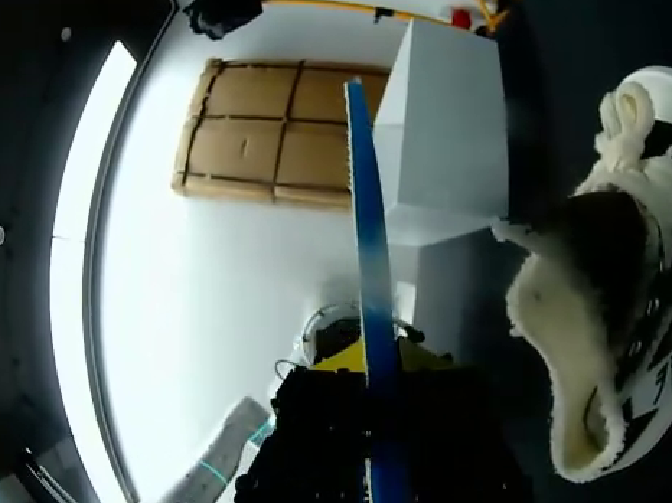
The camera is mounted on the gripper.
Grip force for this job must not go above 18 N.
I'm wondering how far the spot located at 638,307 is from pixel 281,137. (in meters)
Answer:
1.54m
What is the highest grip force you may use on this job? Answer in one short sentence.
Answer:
The highest grip force I may use is 18 N.
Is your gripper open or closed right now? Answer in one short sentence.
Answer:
My gripper looks closed on a long, thin item.
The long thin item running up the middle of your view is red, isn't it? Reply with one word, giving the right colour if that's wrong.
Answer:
Blue
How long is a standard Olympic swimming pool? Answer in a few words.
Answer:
50 metres long
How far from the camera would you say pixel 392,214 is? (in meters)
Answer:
0.37m
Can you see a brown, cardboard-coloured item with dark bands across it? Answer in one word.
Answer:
Yes
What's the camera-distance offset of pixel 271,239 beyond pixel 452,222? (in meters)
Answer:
1.15m
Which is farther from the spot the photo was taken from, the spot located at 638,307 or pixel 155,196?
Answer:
Pixel 155,196
